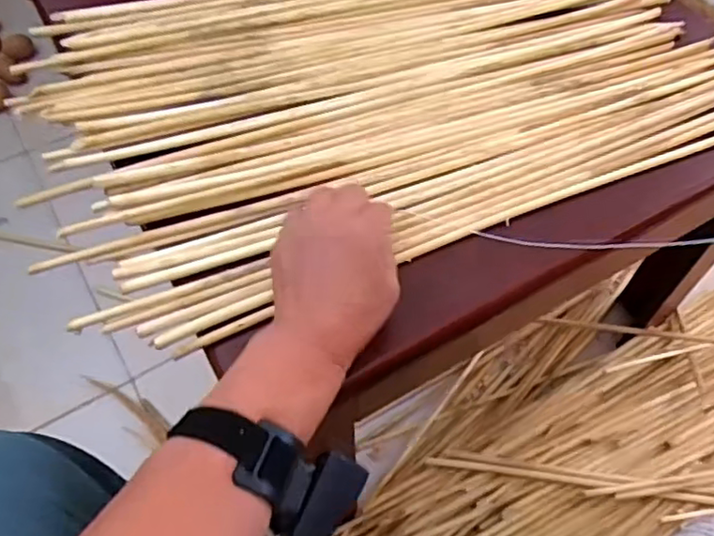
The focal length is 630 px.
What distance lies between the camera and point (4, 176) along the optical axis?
1.093 metres

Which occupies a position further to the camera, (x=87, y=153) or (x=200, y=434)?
(x=87, y=153)

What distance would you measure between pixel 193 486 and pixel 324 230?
0.165 m

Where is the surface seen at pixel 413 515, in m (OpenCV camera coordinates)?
(0.069, 0.298, 0.755)

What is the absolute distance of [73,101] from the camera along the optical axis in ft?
1.847

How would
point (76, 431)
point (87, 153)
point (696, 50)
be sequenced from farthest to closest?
1. point (76, 431)
2. point (696, 50)
3. point (87, 153)

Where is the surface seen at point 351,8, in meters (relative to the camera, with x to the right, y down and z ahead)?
(-0.005, -0.263, 0.640)

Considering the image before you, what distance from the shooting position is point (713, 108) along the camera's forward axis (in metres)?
0.553

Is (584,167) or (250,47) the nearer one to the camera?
(584,167)

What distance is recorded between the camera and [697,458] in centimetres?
78.4

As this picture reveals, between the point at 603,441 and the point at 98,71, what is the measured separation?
0.724 meters

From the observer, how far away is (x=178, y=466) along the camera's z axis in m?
0.309

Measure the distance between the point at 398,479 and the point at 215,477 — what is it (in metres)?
0.514

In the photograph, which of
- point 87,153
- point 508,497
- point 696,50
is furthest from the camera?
point 508,497

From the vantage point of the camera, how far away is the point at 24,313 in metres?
1.057

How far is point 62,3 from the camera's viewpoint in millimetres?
686

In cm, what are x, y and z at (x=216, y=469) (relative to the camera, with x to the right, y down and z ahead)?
(-6.8, 9.8, 31.1)

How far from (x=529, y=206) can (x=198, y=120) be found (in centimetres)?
29.4

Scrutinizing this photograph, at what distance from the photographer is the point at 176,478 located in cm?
30.5

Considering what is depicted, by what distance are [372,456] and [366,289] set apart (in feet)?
1.742

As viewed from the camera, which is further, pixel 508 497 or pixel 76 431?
pixel 76 431

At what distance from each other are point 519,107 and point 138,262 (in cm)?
34.7

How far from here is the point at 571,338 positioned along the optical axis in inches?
35.67
